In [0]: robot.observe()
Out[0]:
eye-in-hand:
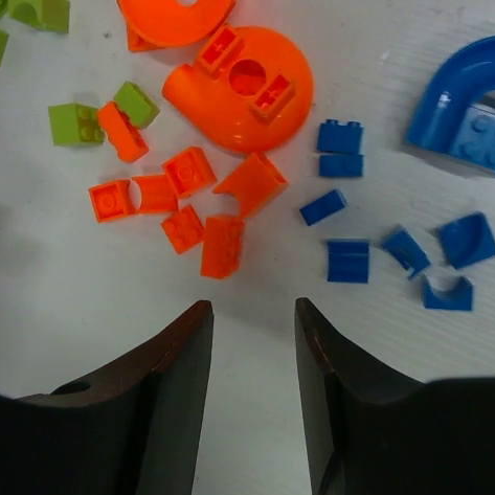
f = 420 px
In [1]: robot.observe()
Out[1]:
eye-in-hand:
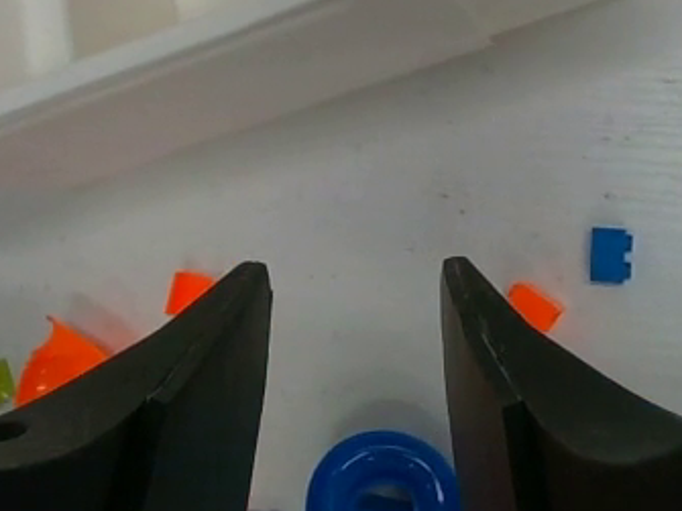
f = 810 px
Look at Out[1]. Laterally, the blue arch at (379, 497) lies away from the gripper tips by 4 millimetres to the right.
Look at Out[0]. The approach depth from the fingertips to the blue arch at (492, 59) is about 46 millimetres.
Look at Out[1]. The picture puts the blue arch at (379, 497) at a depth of 244 millimetres.
